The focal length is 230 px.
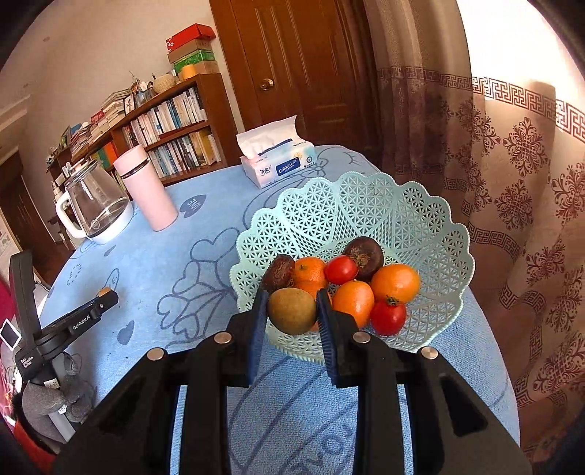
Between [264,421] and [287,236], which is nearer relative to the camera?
[264,421]

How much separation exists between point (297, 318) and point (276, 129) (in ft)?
1.24

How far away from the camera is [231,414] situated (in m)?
0.14

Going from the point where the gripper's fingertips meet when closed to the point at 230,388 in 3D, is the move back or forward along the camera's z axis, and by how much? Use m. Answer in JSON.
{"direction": "forward", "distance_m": 0.026}

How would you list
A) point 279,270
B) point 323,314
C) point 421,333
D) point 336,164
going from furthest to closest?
point 336,164 → point 279,270 → point 421,333 → point 323,314

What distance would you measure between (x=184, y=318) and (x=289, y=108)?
118.9 cm

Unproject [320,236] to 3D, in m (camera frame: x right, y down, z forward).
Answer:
(0.035, -0.004, 0.262)

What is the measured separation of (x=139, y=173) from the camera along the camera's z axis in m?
0.31

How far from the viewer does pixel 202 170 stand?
1200 millimetres

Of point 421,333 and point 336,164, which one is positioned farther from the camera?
point 336,164

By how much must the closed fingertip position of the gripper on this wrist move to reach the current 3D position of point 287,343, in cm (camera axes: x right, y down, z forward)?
(-0.3, 3.2, 0.9)

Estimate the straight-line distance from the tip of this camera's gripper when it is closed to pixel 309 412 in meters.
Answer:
0.09

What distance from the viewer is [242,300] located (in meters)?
0.17

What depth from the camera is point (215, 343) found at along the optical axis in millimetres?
73

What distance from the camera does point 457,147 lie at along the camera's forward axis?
584mm

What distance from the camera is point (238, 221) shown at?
12.90 inches

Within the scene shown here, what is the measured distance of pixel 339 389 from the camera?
14.0cm

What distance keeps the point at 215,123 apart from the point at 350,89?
72.6 cm

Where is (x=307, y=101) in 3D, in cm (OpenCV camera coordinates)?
(9.3, -74.5, 104.5)

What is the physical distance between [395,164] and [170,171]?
132.0 cm

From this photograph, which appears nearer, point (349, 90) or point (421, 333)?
point (421, 333)

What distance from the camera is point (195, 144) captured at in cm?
111.9

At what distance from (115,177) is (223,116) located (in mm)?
1123

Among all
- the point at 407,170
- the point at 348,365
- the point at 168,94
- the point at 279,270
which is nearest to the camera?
the point at 348,365

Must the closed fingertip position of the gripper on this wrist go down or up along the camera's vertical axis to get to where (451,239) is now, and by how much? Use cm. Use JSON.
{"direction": "up", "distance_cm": 3.7}

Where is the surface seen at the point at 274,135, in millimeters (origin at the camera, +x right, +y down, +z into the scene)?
(-30, -201, 397)

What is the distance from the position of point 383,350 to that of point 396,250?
17.9cm
